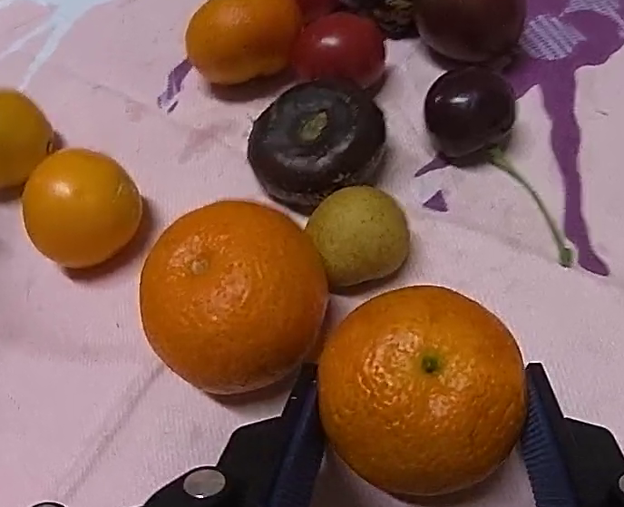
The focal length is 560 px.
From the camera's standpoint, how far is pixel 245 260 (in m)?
0.118

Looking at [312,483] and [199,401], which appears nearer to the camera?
[312,483]

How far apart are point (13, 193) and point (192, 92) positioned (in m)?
0.080

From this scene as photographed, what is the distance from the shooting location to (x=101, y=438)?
0.438ft

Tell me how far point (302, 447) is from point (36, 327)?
0.103 metres

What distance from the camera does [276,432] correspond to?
96mm

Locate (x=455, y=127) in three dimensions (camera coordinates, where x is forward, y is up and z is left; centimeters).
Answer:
(15.7, 3.7, -4.2)

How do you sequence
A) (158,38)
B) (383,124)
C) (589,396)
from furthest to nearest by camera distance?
(158,38)
(383,124)
(589,396)

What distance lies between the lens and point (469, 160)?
168 mm

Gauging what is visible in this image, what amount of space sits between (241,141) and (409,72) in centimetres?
6.6

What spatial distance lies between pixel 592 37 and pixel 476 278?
123 mm

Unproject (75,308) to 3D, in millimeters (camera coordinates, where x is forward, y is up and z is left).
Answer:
(158, -17, 72)

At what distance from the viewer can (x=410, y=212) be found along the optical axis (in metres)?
0.160

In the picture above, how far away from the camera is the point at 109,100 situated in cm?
20.9

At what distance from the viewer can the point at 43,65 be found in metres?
0.233

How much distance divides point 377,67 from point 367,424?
0.400 feet

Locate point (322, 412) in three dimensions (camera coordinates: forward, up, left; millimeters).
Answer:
(110, -32, -1)

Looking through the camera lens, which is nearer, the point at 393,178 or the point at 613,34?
the point at 393,178

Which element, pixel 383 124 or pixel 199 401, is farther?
pixel 383 124

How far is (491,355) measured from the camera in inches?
3.98

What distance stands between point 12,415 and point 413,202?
0.442 ft

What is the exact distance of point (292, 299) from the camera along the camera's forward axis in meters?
0.117

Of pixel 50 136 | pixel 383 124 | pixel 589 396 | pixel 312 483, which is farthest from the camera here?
pixel 50 136
